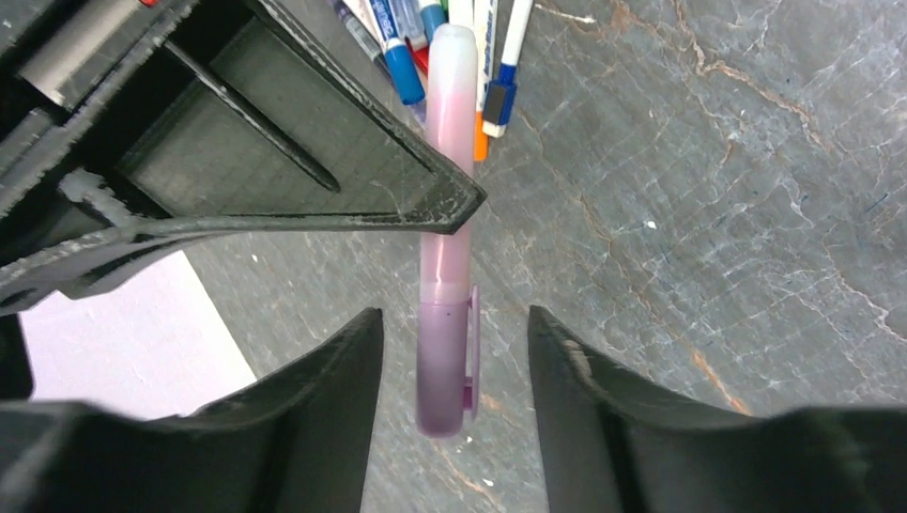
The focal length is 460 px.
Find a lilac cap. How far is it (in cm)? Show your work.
Location: (445, 385)
Edges: (447, 436), (449, 305)
Span in pixels = √((449 − 447)² + (436 − 305)²) = 131 px
Actual span ≈ 3.7 cm
Distance from the camera = focal length × actual span / span in pixels = 460 × 3.7 / 131 = 13.0 cm
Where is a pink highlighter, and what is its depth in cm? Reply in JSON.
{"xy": [448, 294], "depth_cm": 12.9}
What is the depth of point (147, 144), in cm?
11.4
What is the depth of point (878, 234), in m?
0.200
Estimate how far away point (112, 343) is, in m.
0.522
